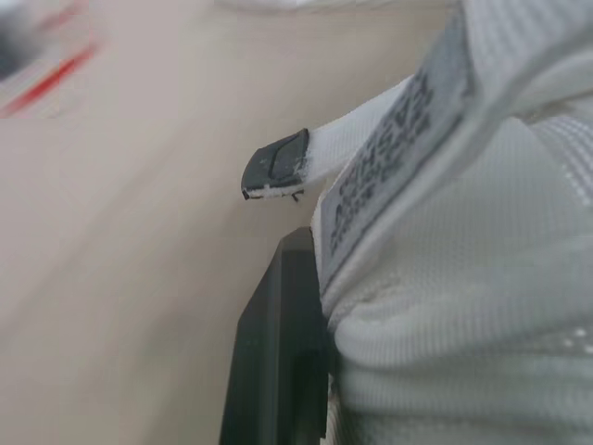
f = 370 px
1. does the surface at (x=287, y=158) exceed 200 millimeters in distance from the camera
no
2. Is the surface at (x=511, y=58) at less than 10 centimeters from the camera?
yes
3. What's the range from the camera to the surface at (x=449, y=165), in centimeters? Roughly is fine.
7
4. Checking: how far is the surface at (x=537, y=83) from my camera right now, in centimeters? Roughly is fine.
7
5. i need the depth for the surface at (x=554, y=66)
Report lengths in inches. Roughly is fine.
3
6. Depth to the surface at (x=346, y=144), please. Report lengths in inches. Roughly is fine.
3
